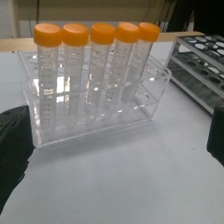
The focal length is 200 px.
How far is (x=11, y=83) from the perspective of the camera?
0.924 feet

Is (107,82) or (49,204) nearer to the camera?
(49,204)

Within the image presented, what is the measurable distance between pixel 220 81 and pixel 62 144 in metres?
0.23

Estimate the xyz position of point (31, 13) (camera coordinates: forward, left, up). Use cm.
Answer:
(135.0, 55.4, 67.6)

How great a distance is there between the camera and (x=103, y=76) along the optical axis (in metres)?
0.20

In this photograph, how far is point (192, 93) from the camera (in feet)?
1.07

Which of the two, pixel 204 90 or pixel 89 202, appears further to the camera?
pixel 204 90

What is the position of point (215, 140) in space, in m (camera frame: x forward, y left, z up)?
(0.097, -0.048, -0.013)

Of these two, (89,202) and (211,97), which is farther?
(211,97)

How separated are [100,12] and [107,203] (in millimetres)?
1623

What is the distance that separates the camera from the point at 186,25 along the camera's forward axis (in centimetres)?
150.5

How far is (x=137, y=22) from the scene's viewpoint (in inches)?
68.03

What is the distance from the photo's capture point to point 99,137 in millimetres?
238

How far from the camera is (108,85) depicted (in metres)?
0.21

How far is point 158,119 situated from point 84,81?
13.0 centimetres

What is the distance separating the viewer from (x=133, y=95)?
23.0cm

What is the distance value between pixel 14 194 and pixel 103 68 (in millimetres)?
138
